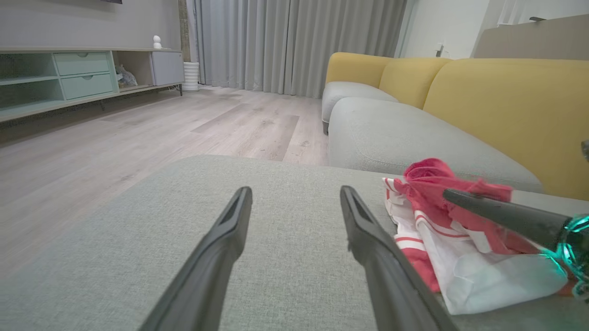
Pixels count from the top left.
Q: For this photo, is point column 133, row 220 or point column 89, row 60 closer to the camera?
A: Point column 133, row 220.
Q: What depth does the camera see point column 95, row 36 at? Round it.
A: ~1.8 meters.
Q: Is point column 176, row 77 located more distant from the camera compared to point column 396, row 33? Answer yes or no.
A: No.
